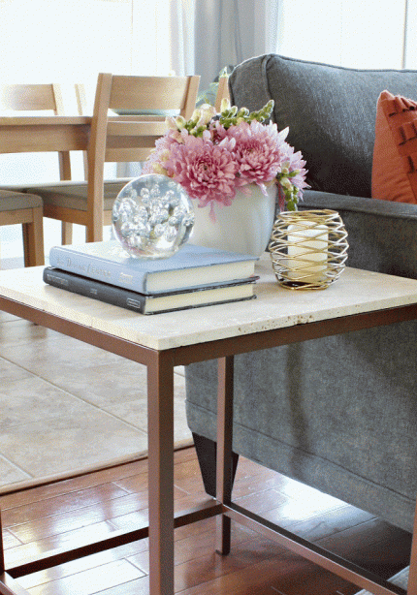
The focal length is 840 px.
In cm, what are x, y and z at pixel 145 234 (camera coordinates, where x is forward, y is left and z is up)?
(100, 7, 7)

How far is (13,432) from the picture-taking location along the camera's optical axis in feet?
6.78

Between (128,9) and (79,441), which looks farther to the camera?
(128,9)

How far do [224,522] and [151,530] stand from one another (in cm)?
61

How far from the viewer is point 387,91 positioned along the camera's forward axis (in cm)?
152

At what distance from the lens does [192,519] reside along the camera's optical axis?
1441 millimetres

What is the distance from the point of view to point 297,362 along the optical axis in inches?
55.3

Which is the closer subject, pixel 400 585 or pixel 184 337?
pixel 184 337

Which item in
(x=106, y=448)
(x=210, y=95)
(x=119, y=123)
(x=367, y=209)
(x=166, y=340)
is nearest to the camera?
(x=166, y=340)

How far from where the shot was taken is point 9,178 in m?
4.64

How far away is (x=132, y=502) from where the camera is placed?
5.54ft

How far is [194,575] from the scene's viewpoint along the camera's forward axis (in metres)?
1.42

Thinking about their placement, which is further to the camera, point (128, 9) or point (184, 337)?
point (128, 9)

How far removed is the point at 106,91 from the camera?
2.86 metres

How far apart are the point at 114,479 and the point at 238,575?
47cm

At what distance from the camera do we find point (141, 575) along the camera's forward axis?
1.43 metres

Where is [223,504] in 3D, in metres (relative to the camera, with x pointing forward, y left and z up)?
(1.47, -0.03, -0.36)

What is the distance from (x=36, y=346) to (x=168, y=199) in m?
1.94

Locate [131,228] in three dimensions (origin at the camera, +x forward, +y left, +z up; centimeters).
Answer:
(100, 9, 8)

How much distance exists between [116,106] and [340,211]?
1.79 m

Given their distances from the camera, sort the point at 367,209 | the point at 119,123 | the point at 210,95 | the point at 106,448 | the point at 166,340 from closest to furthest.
the point at 166,340, the point at 367,209, the point at 106,448, the point at 119,123, the point at 210,95

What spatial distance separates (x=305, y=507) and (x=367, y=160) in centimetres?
69

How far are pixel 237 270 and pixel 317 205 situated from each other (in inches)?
15.4
